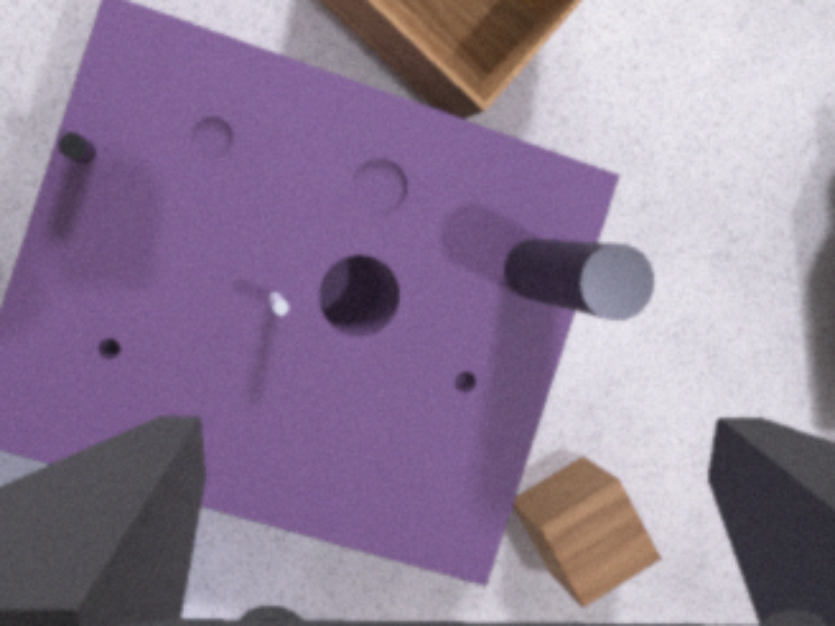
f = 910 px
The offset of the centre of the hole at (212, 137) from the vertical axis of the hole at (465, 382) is 4.8 inches.
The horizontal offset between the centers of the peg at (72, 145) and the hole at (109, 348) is 2.6 inches.
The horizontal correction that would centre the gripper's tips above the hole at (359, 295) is 0.7 inches.
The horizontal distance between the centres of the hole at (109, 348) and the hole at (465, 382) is 4.8 inches.
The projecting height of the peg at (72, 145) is 1.0 inches.
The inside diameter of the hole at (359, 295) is 1.1 inches.
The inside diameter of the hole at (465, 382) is 0.3 inches.
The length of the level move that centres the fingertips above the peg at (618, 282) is 3.2 inches.
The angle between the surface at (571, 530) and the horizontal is 1°.
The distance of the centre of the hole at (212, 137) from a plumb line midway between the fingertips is 2.5 inches.
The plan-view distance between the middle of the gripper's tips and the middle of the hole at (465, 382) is 2.5 inches.
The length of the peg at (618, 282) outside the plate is 2.7 inches.
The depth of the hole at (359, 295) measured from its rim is 1.4 inches.
